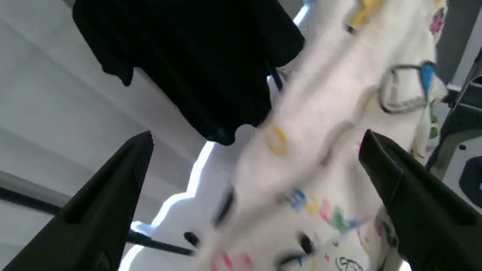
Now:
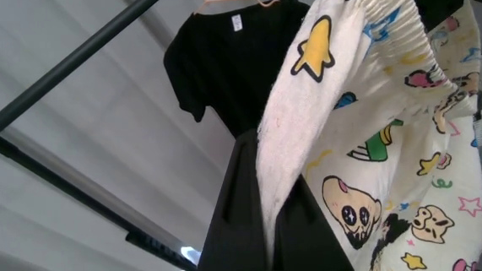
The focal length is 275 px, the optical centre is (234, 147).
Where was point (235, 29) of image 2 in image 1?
out of view
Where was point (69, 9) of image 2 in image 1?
out of view
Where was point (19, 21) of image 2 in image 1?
out of view
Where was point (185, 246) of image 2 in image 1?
[133, 218]
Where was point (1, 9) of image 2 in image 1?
out of view
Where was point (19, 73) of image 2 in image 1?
out of view
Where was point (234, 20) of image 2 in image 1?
out of view
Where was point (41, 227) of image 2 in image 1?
out of view
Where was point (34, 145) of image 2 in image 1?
out of view
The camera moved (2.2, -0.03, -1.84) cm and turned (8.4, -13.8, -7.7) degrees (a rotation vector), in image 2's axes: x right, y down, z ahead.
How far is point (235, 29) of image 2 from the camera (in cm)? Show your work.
Match in image 1: out of view, so can't triangulate
Depth by eye ≈ 62.1 cm
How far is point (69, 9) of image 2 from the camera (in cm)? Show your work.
Match in image 1: out of view, so can't triangulate
Depth by eye ≈ 73.0 cm
